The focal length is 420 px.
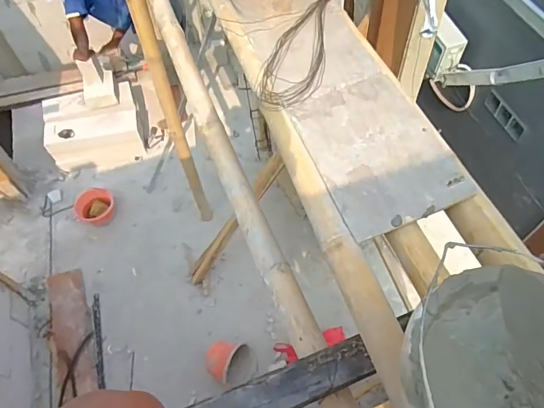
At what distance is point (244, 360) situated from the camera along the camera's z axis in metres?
2.098

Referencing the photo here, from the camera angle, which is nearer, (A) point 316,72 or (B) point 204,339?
(A) point 316,72

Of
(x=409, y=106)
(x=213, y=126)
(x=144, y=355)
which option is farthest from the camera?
(x=144, y=355)

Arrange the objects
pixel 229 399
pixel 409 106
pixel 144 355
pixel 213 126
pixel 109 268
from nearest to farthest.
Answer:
1. pixel 229 399
2. pixel 409 106
3. pixel 213 126
4. pixel 144 355
5. pixel 109 268

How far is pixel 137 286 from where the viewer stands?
7.991 ft

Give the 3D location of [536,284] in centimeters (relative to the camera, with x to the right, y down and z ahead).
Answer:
(22.4, 6.8, 34.7)

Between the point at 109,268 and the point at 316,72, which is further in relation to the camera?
the point at 109,268

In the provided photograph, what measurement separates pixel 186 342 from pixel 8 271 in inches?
45.13

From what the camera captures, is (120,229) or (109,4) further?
(120,229)

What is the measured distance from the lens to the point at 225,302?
233.2 cm

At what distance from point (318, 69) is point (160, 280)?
1914mm

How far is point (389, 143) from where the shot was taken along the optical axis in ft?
2.423

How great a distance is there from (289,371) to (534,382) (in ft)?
1.274

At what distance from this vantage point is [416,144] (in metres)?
0.729

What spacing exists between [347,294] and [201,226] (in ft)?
6.682

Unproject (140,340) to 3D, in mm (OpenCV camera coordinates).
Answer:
(-696, 727, 2282)

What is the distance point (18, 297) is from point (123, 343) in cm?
56.9

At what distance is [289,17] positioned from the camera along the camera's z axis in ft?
3.048

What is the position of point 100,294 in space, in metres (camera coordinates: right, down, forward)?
(-0.938, 0.496, 2.376)

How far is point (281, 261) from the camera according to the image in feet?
2.701

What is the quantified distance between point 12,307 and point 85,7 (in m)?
1.563

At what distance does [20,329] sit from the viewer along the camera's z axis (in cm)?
213.9

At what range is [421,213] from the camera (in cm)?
66.9
